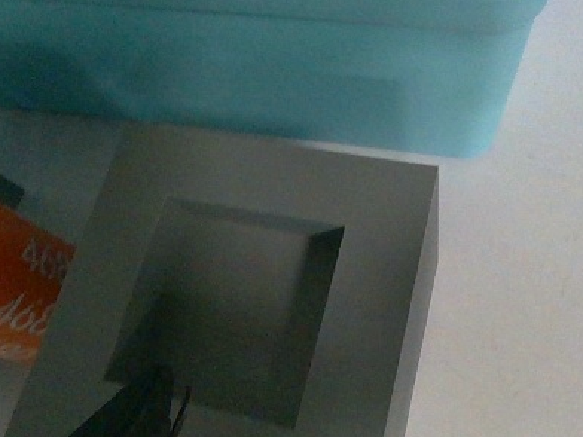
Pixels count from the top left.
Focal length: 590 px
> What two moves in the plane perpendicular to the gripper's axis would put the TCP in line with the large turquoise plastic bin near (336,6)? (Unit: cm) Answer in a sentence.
Along its own axes, the gripper should go toward the large turquoise plastic bin by 0.9 cm to the left and 4.4 cm up.
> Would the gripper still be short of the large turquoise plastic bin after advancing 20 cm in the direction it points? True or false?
false
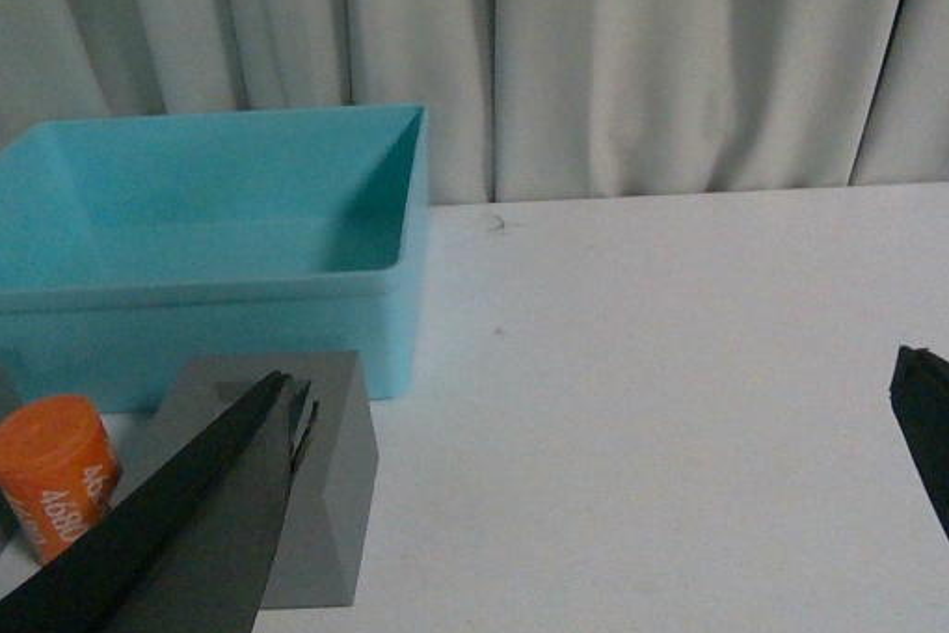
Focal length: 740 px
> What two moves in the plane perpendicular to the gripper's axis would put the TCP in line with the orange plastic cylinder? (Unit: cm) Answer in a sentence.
Along its own axes, the gripper should go toward the orange plastic cylinder by 20.9 cm to the left and 18.8 cm down.
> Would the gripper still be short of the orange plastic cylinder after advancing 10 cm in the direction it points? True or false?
true
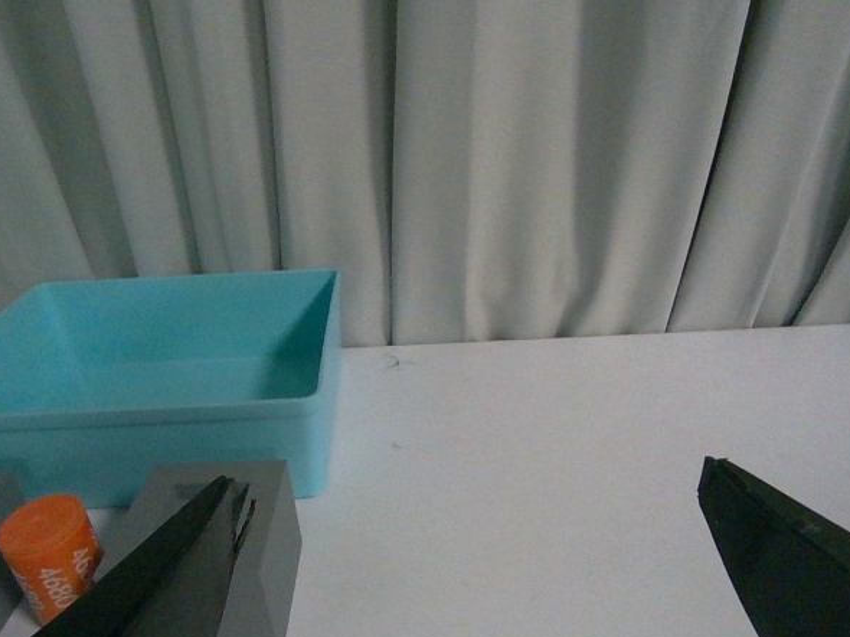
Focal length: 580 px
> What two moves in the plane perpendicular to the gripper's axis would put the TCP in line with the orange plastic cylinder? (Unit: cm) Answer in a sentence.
Along its own axes, the gripper should go toward the orange plastic cylinder by 20.9 cm to the left and 18.7 cm down.
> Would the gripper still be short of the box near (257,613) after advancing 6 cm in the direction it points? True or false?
true
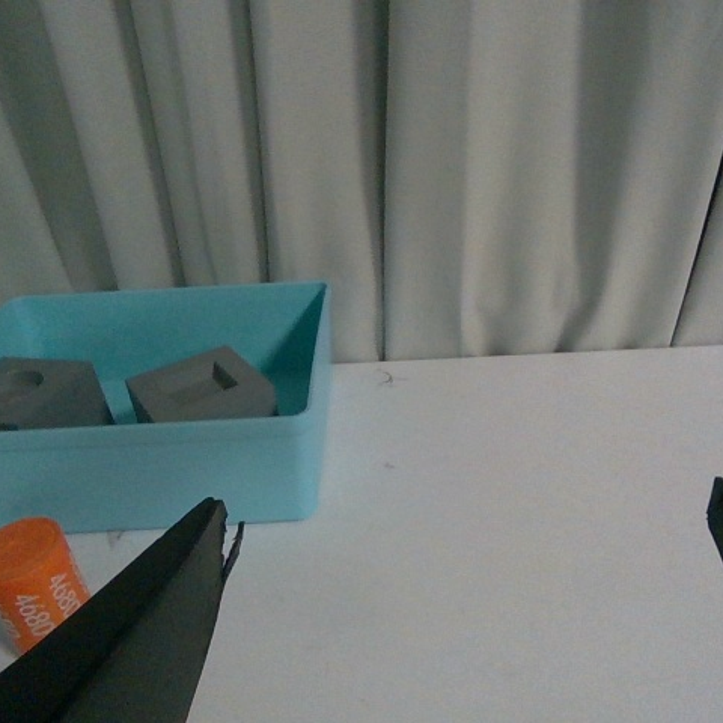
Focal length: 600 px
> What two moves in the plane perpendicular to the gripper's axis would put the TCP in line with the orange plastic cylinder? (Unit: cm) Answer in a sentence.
Along its own axes, the gripper should go toward the orange plastic cylinder by 20.9 cm to the left and 18.5 cm down.
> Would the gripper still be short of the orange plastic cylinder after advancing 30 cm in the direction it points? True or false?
false
